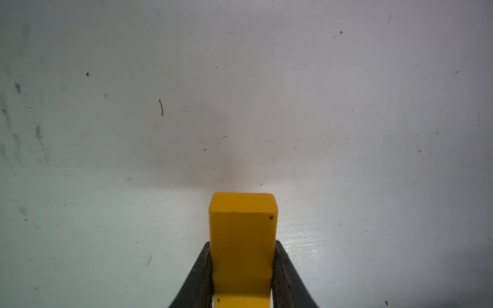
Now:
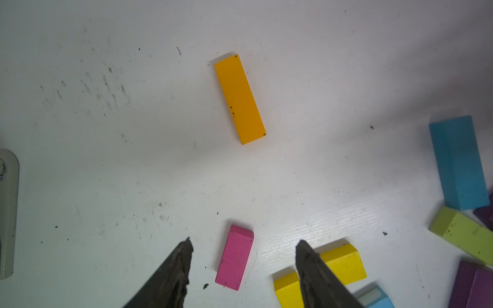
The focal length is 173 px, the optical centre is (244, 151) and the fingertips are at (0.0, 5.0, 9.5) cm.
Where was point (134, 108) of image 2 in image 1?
[53, 173]
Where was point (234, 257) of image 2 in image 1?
out of view
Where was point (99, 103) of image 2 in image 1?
out of view
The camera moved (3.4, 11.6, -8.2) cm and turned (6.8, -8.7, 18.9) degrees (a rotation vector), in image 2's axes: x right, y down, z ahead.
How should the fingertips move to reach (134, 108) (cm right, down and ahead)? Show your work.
In image 1: (53, 173)
Lens distortion: small
Corrected for the turn = (53, 173) rotated by (-6.8, 8.7, -18.9) degrees = (115, 241)
Shift in y = 241 − 108 = 133 px
Pixels from centre = 241 − 151 = 90 px
Depth = (focal length × move down − pixels from centre × move ahead) ÷ shift = (173 × 11.6 − 90 × (-8.2)) ÷ 133 = (2006.8 − (-738)) ÷ 133 = 2744.8 ÷ 133 = 20.6 cm
Right of the camera ≈ -13.0 cm
Down from the camera ≈ -4.8 cm
Offset = (right, down, depth) − fingertips = (-13.0, -4.8, 20.6) − (0.0, 5.0, 9.5) = (-13.0, -9.8, 11.1) cm
Between the fingers? no
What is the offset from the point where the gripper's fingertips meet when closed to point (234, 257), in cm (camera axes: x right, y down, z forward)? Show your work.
In image 1: out of view, so can't triangulate
Estimated depth ≈ 19.5 cm
Right of the camera ≈ -1.1 cm
Down from the camera ≈ 11.2 cm
Offset = (right, down, depth) − fingertips = (-1.1, 11.2, 19.5) − (0.0, 5.0, 9.5) = (-1.1, 6.2, 10.0) cm
Between the fingers? no
